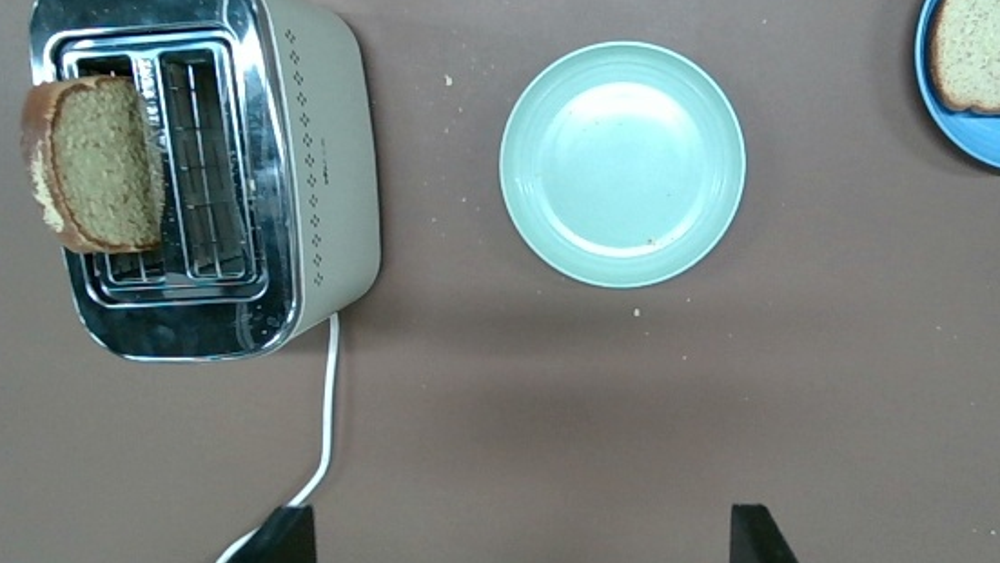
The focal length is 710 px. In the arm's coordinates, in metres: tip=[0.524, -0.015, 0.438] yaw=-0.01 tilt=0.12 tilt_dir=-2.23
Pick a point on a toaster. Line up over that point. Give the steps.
Toaster: pixel (247, 73)
Where the gripper would land: (596, 230)
Error right in the picture ≈ -0.201 m
Error up in the picture ≈ 0.124 m
Picture right, in the arm's axes = (cos(yaw), sin(yaw)) = (cos(-0.01), sin(-0.01)) = (1.000, -0.010)
Picture up, in the arm's axes = (-sin(yaw), cos(yaw)) = (0.010, 1.000)
Move = error right · picture right + error up · picture up = -0.201 · (1.000, -0.010) + 0.124 · (0.010, 1.000) = (-0.200, 0.126) m
Target = tip + move = (0.524, -0.015) + (-0.200, 0.126) = (0.324, 0.111) m
Distance to move = √((-0.200)² + 0.126²) = 0.236 m
Lined up to begin with (within 0.02 m)? 0.236 ≥ 0.02, so no
